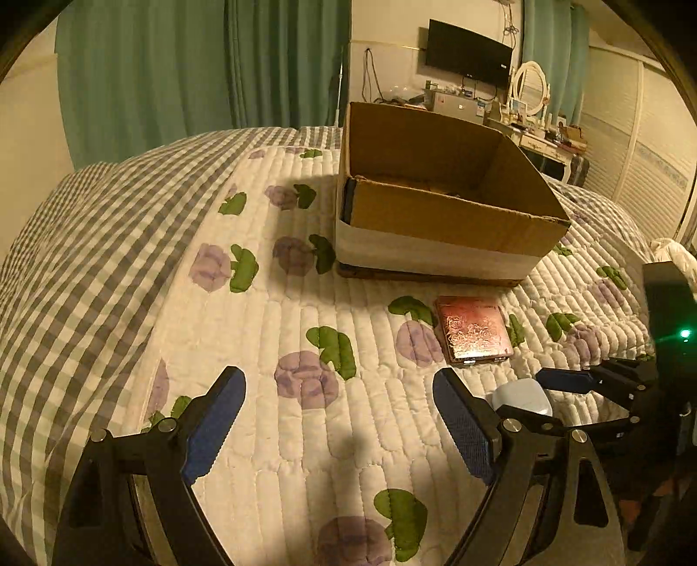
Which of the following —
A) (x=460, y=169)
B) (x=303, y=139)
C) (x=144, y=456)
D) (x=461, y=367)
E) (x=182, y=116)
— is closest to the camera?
(x=144, y=456)

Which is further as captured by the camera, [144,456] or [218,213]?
[218,213]

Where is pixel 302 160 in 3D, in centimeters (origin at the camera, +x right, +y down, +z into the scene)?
(-5.5, -21.0, 36.6)

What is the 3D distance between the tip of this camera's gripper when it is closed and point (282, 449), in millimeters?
63

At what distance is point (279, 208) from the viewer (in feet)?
0.928

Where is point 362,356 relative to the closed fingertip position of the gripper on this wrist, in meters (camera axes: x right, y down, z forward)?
(0.018, 0.009, 0.066)

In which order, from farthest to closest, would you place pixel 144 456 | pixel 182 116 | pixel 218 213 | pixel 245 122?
1. pixel 245 122
2. pixel 182 116
3. pixel 218 213
4. pixel 144 456

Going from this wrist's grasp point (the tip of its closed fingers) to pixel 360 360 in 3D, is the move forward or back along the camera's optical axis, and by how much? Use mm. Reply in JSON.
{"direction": "forward", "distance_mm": 64}

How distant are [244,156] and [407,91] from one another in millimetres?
1657

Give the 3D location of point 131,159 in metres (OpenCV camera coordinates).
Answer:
(-0.306, -0.205, 0.266)

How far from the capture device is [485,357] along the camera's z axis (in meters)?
0.203

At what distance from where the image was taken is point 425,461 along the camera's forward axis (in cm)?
13.9

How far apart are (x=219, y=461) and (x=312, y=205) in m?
0.273

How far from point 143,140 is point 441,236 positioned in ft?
4.348

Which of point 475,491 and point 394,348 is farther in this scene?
point 394,348

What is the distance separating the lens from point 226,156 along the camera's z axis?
309 millimetres

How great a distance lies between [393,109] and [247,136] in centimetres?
29.6

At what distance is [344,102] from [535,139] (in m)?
1.496

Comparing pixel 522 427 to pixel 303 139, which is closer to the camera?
pixel 522 427

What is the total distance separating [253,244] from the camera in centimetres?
23.8

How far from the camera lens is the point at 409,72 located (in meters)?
1.434

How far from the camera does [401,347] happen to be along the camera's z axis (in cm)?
20.8

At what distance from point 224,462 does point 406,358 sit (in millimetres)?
149

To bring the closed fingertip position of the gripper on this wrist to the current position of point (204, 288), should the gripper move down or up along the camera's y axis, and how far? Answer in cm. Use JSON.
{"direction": "up", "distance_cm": 4.2}

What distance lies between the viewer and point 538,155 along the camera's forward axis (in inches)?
65.52

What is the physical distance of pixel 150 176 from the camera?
23.0 centimetres

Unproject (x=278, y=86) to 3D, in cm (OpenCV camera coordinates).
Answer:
(-47.1, -164.0, 156.1)
